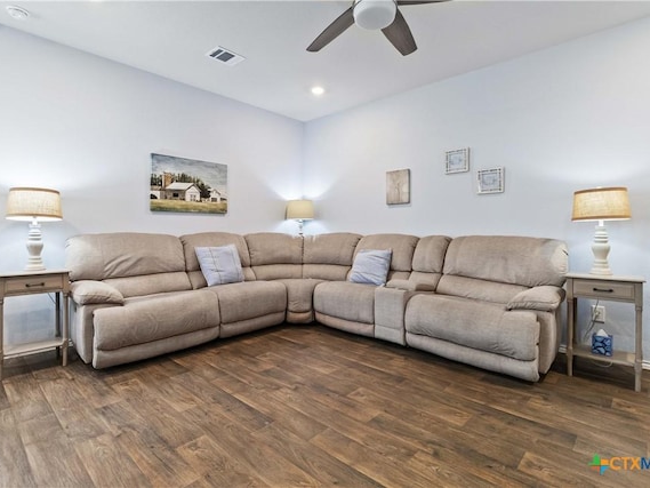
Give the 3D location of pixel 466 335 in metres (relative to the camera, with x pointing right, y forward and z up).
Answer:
(1.03, 2.49, -0.67)

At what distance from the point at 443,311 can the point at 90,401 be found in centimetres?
246

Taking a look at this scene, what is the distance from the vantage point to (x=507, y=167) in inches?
130

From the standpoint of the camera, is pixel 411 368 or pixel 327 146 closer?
pixel 411 368

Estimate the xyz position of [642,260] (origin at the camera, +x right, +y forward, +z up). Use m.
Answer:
(2.46, 2.66, -0.12)

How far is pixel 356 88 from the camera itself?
12.8 feet

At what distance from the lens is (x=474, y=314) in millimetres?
2484

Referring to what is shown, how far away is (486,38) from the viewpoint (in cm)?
287

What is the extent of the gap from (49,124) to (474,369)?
4.09 metres

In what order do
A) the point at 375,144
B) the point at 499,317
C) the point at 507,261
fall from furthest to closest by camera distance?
the point at 375,144 → the point at 507,261 → the point at 499,317

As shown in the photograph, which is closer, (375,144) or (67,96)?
(67,96)

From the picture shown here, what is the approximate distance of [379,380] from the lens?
2.38m

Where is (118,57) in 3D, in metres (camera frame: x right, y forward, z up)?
(-1.99, 3.24, 1.79)

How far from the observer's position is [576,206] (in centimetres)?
257

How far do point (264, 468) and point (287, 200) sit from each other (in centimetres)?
391

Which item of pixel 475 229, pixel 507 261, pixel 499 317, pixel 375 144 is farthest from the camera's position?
pixel 375 144

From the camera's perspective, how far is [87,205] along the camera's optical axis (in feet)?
10.4

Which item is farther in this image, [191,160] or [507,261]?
[191,160]

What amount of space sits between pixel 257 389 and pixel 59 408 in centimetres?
114

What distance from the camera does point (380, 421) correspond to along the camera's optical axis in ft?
6.11

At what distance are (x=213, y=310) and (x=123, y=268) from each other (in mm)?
936

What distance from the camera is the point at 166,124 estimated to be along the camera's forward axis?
3.70 meters

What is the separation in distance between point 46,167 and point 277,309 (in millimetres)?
2443
